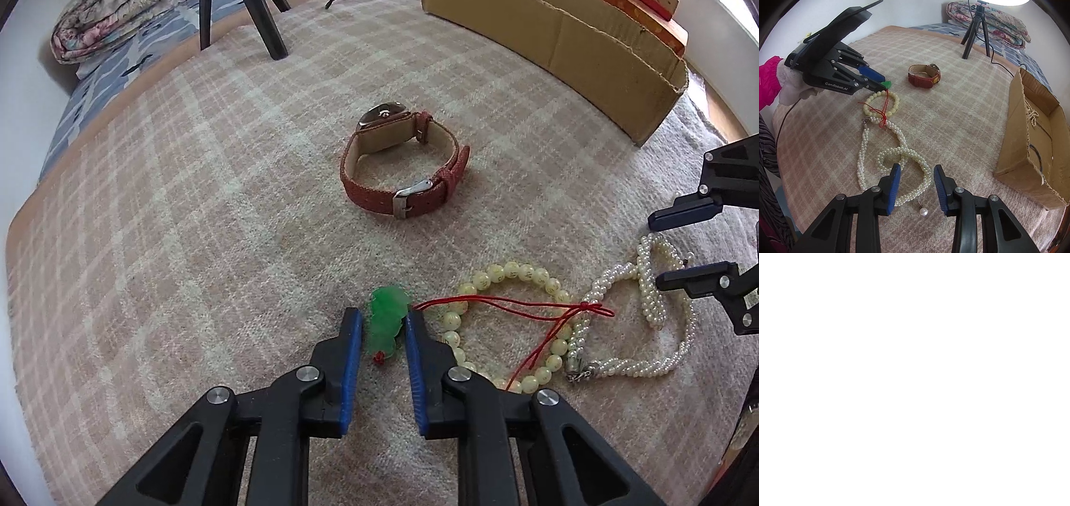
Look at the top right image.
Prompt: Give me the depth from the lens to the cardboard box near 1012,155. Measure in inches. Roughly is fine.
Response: 4 in.

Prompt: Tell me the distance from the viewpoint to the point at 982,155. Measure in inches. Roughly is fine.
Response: 5 in.

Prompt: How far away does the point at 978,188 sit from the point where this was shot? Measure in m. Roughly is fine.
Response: 0.12 m.

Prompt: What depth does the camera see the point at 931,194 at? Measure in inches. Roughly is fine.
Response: 5 in.

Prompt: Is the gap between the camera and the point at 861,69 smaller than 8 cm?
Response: No.

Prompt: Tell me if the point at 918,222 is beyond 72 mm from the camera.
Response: Yes.

